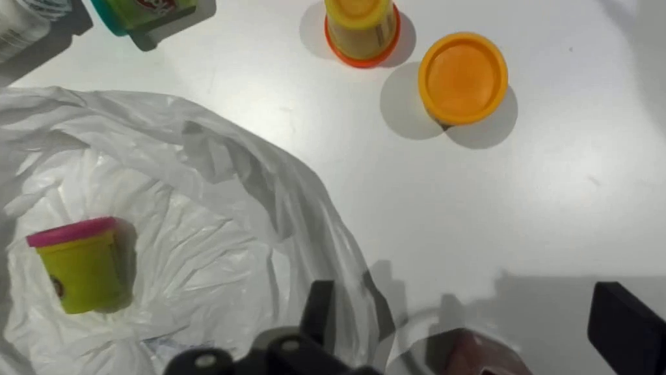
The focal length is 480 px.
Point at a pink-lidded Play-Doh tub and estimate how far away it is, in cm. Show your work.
Location: (87, 271)
Opposite edges: (70, 224), (93, 310)
Size in pixels = √((93 − 70)² + (310 − 224)²) = 89 px
Actual size ≈ 5.7 cm
Distance = focal length × actual size / size in pixels = 480 × 5.7 / 89 = 30.7 cm
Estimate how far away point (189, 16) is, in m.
0.330
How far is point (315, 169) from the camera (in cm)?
33.5
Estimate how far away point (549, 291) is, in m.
0.335
